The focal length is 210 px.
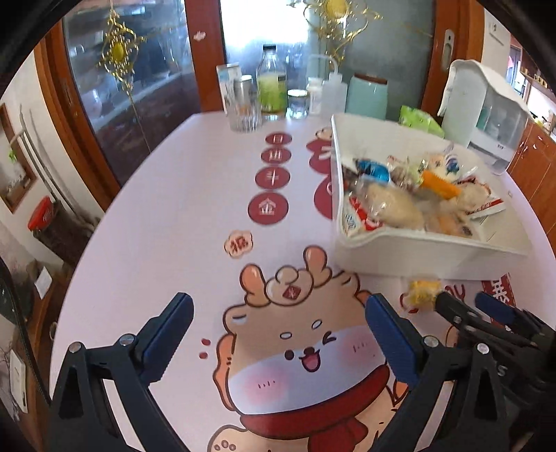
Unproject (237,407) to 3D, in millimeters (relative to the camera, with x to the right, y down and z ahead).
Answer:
(-36, 157, 146)

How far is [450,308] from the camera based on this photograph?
12.0 centimetres

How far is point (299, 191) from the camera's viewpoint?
311mm

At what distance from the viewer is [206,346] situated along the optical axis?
0.184 meters

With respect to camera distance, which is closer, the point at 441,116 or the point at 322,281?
the point at 322,281

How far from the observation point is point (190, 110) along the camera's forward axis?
5.660ft

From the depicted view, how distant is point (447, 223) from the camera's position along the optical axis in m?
0.212

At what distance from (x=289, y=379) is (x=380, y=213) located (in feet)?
0.672

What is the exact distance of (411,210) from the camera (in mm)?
232

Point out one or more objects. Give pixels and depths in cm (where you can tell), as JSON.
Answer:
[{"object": "table", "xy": [167, 215], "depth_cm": 29.2}, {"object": "glass", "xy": [243, 116]}, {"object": "small jar", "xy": [297, 102], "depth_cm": 45.8}, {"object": "white dispenser box", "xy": [486, 115]}, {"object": "yellow packet", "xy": [422, 290], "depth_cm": 18.9}, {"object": "mint canister", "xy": [367, 93], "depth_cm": 39.3}]

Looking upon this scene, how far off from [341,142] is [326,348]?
0.316 m

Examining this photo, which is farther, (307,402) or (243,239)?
(243,239)

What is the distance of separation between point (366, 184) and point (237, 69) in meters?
0.485

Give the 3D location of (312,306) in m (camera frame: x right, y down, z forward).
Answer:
(0.036, 0.072, 0.207)

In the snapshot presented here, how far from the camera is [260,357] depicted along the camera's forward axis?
177 millimetres

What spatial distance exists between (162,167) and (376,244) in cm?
40.7

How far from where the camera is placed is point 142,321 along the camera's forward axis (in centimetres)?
19.6

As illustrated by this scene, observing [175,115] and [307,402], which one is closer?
[307,402]
